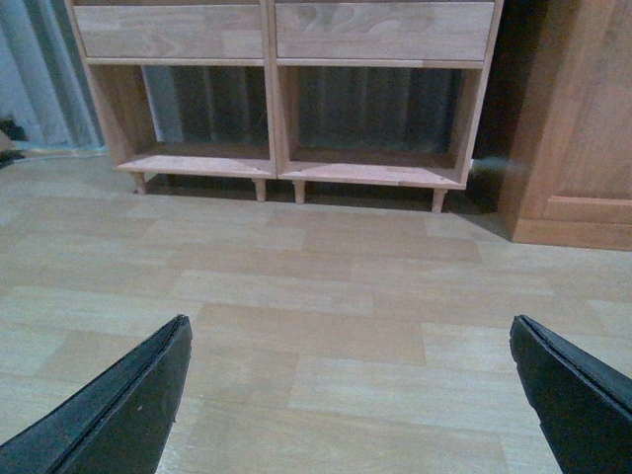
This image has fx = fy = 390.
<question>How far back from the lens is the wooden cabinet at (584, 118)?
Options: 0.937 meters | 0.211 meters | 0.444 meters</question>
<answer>0.937 meters</answer>
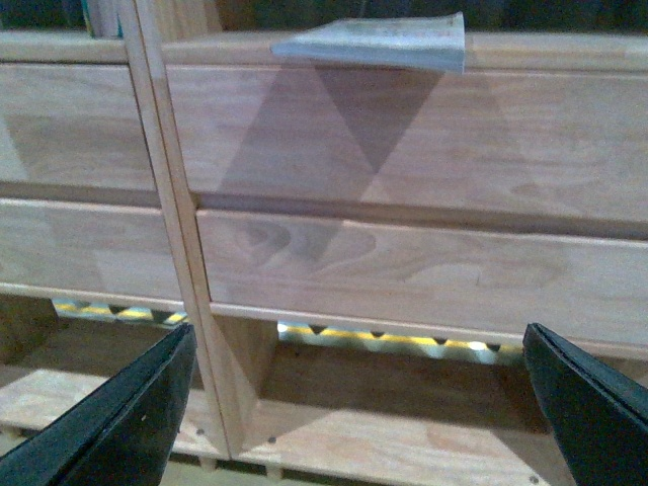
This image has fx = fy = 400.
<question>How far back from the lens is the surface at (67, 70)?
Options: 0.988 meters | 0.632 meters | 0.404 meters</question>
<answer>0.404 meters</answer>
